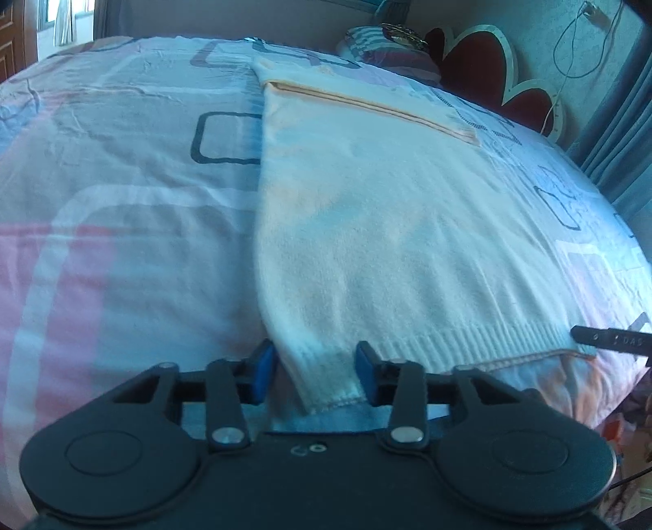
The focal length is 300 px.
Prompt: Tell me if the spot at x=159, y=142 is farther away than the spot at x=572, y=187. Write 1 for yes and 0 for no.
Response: 0

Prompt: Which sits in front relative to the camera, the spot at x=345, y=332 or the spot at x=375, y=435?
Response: The spot at x=375, y=435

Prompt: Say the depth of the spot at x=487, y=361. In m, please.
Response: 0.181 m

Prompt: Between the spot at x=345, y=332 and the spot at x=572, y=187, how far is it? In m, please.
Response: 0.852 m

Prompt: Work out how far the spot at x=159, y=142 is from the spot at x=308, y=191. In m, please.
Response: 0.152 m

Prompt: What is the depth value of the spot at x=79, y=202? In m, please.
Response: 0.171 m

